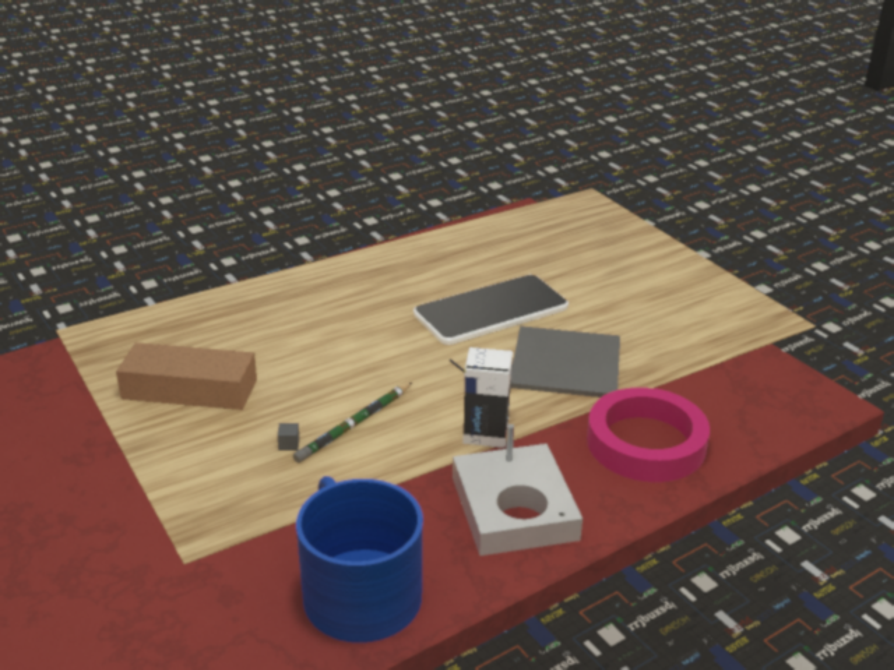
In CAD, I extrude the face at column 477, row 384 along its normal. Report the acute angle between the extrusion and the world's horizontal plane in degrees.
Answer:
about 0°
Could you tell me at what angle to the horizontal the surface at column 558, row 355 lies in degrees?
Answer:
about 0°
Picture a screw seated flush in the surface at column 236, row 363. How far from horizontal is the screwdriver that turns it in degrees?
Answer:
about 90°
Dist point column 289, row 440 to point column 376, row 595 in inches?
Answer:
about 9.1 in
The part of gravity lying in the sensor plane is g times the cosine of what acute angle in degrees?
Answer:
about 33°
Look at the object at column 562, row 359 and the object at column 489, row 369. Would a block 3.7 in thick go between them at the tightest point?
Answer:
no
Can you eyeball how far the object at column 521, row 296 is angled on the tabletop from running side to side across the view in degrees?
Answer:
about 29°
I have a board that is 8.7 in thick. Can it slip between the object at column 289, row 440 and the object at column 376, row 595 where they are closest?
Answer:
no
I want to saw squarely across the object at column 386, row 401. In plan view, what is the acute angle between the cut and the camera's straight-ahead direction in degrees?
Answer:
about 50°
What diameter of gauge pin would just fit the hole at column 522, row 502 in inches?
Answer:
about 1.6 in
